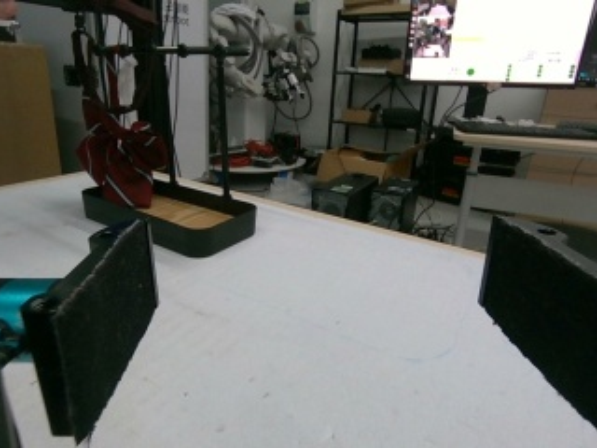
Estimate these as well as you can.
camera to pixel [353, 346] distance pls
10.8 inches
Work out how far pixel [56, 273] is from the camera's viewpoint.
13.3 inches
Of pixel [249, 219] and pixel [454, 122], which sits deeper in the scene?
pixel [454, 122]
